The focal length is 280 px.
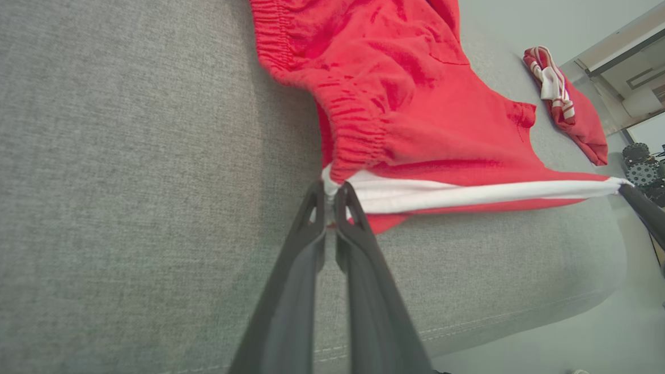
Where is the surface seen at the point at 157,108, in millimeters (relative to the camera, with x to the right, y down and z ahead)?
(-76, -34, 115)

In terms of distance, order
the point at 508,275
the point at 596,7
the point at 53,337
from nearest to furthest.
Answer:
the point at 53,337 < the point at 508,275 < the point at 596,7

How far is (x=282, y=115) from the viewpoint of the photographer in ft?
0.487

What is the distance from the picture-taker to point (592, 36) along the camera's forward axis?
2.685 ft

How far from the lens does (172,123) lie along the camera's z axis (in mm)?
117

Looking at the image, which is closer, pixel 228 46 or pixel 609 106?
pixel 228 46

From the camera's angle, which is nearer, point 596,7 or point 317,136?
point 317,136

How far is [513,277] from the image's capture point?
0.238 meters

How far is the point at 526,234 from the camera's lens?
0.257 m

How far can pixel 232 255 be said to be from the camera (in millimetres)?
121

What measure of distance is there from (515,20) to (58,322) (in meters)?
1.089

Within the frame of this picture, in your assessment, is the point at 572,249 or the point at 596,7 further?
the point at 596,7

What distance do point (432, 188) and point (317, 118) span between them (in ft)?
0.277

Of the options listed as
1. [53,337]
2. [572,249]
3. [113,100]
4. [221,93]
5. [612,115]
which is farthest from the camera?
[612,115]

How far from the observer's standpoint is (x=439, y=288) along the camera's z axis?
0.184m

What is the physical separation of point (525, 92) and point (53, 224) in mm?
487

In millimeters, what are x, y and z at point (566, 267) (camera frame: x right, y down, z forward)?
(248, 85, 297)

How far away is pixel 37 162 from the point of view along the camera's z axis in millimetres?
90

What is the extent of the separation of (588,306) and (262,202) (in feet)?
1.340

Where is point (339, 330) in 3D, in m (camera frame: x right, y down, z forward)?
(0.003, 0.072, 0.140)

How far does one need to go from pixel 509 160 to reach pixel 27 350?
0.919 feet

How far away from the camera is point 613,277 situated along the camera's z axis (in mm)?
374

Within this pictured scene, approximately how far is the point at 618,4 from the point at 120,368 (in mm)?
1220
